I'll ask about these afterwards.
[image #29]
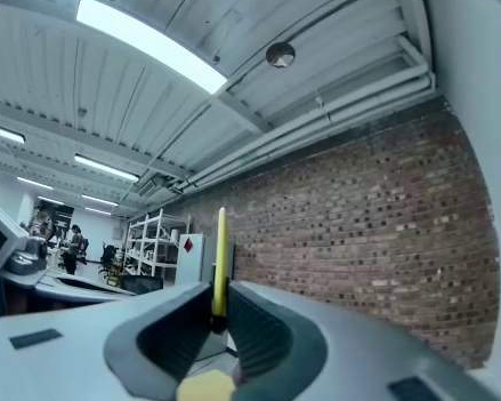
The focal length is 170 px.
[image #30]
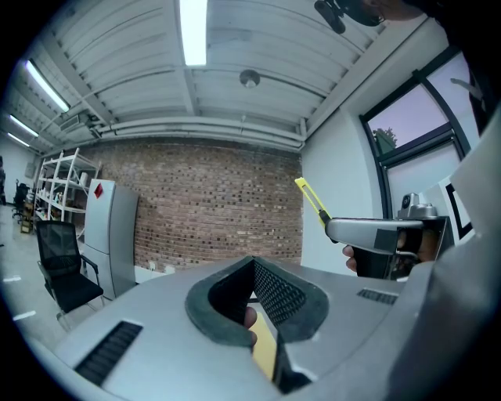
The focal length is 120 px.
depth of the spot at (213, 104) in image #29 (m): 1.49
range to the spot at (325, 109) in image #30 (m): 1.16
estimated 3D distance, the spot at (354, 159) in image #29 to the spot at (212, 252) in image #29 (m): 1.73
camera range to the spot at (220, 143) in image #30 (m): 1.74
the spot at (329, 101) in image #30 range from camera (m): 1.07
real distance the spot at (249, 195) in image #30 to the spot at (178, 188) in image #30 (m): 1.03
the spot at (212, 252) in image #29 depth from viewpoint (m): 1.87
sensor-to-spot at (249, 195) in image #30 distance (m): 1.70
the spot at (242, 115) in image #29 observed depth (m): 1.67
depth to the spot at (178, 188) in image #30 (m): 1.52
